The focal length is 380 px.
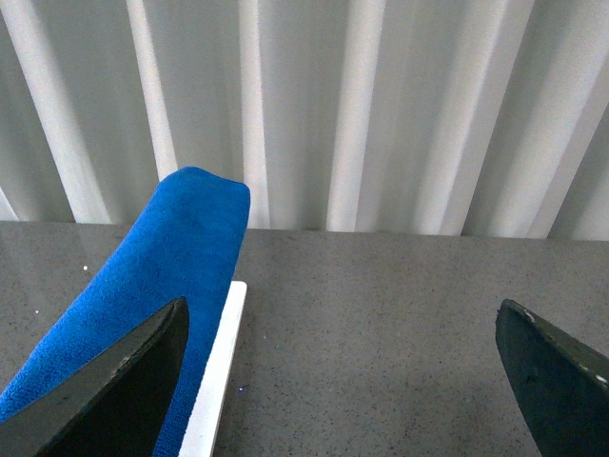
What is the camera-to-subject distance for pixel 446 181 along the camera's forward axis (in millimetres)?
622

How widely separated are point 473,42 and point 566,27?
12.1 cm

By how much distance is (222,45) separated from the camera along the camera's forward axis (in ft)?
1.791

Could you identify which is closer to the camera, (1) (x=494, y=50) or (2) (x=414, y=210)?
(1) (x=494, y=50)

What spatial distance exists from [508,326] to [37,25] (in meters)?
0.628

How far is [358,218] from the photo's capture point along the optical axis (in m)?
0.676

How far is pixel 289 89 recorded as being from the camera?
1.808ft

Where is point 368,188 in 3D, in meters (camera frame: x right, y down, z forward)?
(0.110, -0.078, 0.644)

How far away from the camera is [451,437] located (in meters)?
0.361

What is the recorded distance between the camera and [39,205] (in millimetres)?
675

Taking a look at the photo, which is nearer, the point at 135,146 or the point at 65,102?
the point at 65,102

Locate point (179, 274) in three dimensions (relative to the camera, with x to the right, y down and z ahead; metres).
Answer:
(-0.104, 0.034, 0.318)

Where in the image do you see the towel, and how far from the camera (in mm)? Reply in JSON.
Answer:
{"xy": [153, 276], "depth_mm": 299}

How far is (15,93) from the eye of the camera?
57.0 cm

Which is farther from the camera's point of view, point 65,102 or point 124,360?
point 65,102

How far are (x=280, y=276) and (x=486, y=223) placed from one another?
41.7 cm

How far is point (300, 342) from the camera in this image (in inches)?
17.87

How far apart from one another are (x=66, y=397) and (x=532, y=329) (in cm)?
9.6
